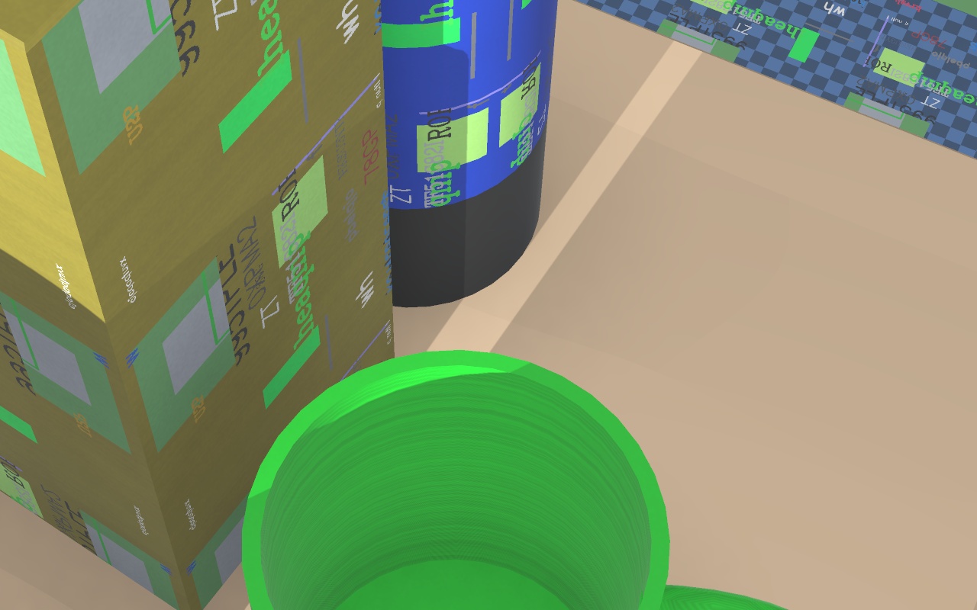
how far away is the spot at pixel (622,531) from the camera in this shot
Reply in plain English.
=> Seen from the camera, the spot at pixel (622,531) lies at a depth of 13.2 in.
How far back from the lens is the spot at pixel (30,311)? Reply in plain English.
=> The range from the camera to the spot at pixel (30,311) is 11.9 in.
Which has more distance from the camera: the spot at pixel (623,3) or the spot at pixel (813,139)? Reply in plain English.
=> Between the spot at pixel (813,139) and the spot at pixel (623,3), the one lying at greater depth is the spot at pixel (623,3).
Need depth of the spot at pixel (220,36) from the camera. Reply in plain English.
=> The spot at pixel (220,36) lies at roughly 10.7 in from the camera.
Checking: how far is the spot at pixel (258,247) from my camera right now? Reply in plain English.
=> Measured from the camera, the spot at pixel (258,247) is 12.7 in away.
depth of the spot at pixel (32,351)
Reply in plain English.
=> Judging by eye, the spot at pixel (32,351) is 12.5 in from the camera.
